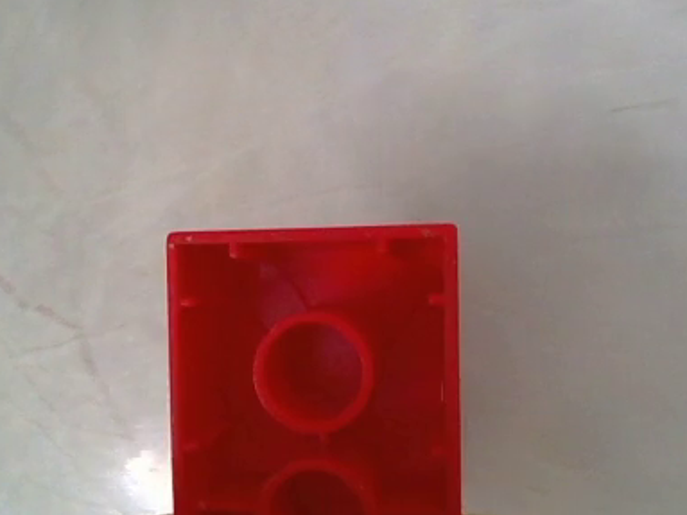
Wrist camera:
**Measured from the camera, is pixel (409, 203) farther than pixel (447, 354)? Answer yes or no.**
Yes

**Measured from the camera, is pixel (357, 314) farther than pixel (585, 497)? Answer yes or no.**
No

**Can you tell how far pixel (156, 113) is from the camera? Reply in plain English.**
Depth: 133 mm.

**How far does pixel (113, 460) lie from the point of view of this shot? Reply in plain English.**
That's 133 mm.

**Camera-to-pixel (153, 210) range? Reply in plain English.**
Looks like 133 mm.

